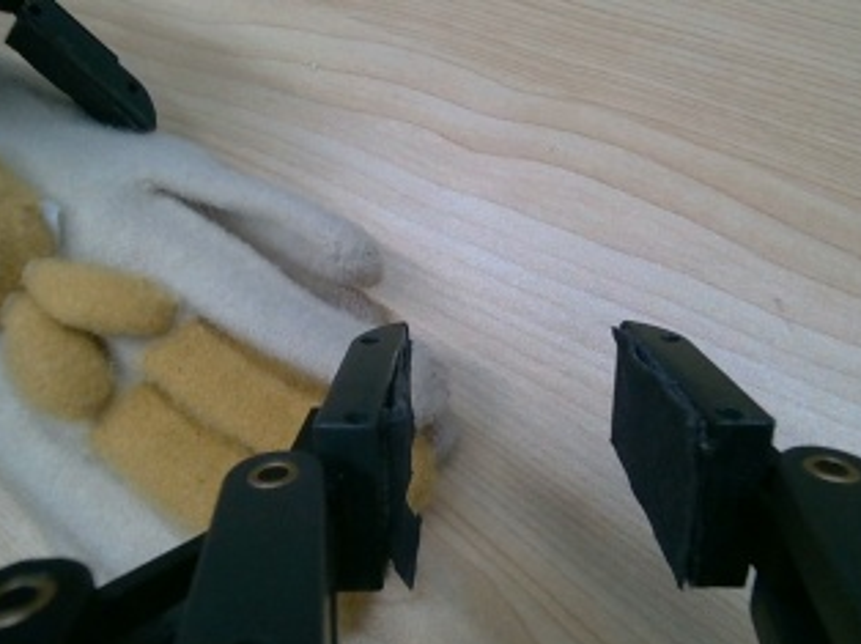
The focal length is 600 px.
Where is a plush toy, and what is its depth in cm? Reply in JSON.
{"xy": [146, 343], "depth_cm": 12.7}
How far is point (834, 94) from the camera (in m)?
0.174
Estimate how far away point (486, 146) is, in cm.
18.2
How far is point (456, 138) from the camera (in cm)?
18.5
